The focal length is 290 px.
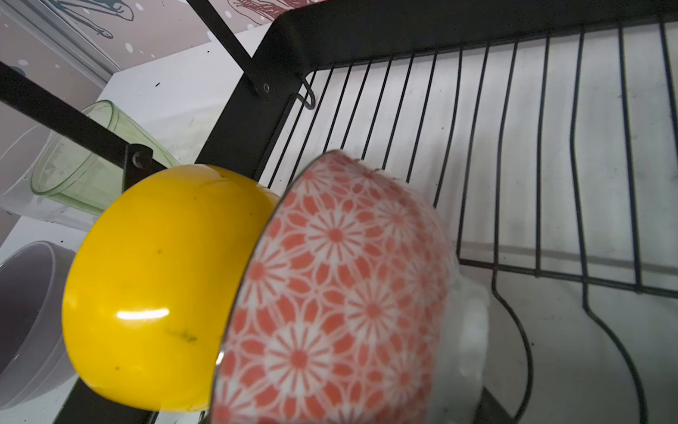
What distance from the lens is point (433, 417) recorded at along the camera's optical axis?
0.231 ft

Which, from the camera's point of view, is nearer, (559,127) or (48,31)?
(559,127)

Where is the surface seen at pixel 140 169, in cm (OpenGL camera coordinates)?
(-10.0, 2.0, -15.5)

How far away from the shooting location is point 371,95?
0.238 metres

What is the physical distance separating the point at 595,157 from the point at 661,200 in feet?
0.109

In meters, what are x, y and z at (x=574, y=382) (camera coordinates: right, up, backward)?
(0.105, -0.071, -0.119)

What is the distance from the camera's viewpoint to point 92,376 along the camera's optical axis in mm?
112

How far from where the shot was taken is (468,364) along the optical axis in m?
0.075

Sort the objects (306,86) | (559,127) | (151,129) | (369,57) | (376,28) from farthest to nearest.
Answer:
(151,129) → (306,86) → (369,57) → (376,28) → (559,127)

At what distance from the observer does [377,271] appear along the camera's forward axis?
6.7 centimetres

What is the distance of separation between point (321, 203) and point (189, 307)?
67 mm

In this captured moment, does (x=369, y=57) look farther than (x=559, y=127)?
Yes

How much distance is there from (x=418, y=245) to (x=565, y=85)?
16.9 cm

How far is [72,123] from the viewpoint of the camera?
0.134 m

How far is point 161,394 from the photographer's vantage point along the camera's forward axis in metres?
0.112

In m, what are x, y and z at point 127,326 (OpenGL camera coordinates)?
(-0.072, -0.037, -0.103)

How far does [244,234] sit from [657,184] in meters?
0.195

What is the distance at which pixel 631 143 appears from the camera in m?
0.143

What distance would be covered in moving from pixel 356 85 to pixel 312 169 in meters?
0.191

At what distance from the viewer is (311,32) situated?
0.787 ft

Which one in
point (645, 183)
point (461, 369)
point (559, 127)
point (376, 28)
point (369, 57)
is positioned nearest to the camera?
point (461, 369)

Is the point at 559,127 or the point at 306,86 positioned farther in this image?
the point at 306,86

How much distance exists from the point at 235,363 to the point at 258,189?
0.091 meters
